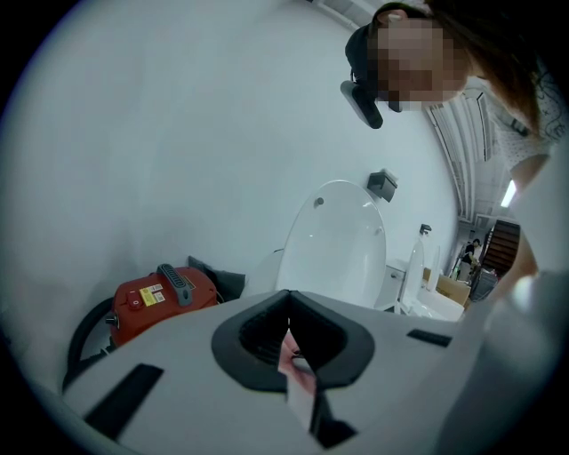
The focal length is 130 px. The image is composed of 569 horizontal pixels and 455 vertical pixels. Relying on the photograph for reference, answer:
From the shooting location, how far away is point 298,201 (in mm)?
624

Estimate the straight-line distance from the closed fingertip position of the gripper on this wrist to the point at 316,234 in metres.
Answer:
0.181

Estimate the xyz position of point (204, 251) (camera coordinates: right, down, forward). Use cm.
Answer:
(-35.6, 10.5, 52.7)

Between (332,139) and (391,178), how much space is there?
441 mm

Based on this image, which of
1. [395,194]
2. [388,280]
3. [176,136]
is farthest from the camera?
[395,194]

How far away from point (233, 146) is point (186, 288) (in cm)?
53.2

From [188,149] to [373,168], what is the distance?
1009 mm

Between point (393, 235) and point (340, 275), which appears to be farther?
point (393, 235)

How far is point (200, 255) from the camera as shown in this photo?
0.523 meters

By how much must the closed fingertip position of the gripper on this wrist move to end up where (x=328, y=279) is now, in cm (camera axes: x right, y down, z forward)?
(9.4, 7.3, 19.1)

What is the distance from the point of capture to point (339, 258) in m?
0.316

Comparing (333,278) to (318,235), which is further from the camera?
(333,278)

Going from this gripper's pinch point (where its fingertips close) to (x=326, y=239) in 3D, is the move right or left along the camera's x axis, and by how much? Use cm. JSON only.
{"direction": "right", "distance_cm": 8.4}

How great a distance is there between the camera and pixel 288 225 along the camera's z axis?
0.631 metres

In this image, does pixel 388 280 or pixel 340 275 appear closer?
pixel 340 275

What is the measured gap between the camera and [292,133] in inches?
21.48

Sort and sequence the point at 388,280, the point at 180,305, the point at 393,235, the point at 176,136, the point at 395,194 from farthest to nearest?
the point at 393,235 > the point at 395,194 > the point at 388,280 > the point at 176,136 > the point at 180,305

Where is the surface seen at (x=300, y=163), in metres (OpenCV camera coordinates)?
(0.066, -0.294, 0.590)

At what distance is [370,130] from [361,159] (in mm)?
239

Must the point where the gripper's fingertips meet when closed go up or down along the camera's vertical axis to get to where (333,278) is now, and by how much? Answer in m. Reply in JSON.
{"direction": "down", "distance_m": 0.075}

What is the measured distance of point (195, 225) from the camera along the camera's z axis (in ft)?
1.637

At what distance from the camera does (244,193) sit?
544 millimetres

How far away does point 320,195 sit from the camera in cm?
27.8

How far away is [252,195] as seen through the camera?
0.554m

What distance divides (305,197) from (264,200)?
0.197m

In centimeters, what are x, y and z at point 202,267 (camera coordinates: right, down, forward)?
(-33.0, 15.9, 46.9)

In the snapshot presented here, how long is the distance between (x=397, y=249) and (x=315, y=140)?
3.819 ft
